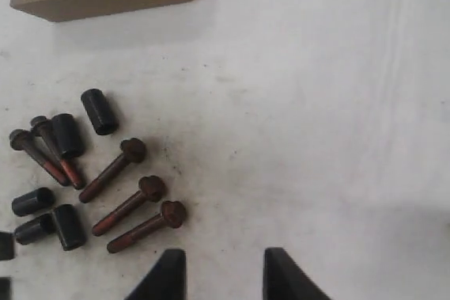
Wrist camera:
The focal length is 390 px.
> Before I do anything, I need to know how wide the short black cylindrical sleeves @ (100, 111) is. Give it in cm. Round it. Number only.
2
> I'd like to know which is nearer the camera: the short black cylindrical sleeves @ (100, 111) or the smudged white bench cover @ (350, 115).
smudged white bench cover
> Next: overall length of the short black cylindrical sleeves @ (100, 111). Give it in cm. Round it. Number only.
4
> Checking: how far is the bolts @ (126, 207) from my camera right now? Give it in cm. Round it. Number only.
29
